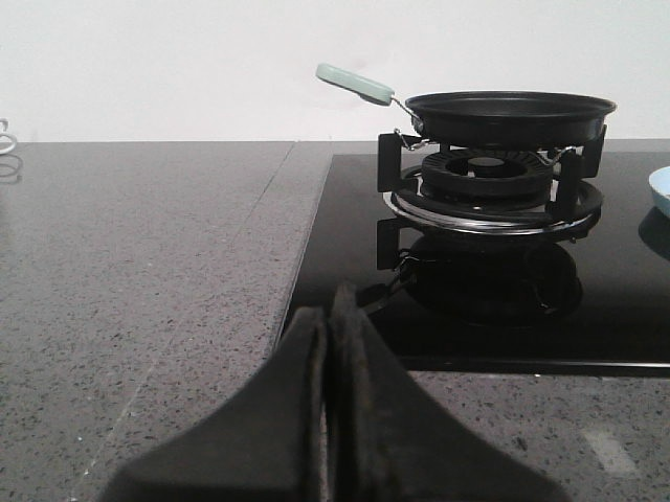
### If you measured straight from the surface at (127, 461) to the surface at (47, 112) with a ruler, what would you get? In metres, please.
Approximately 0.671 m.

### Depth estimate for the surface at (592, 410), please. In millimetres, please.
Approximately 220 mm.

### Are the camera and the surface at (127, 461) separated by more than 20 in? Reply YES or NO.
NO.

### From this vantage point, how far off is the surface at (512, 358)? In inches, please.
Approximately 9.9 in.

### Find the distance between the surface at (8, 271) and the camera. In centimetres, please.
Approximately 36.0 cm.

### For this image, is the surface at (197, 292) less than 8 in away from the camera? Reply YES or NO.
NO.

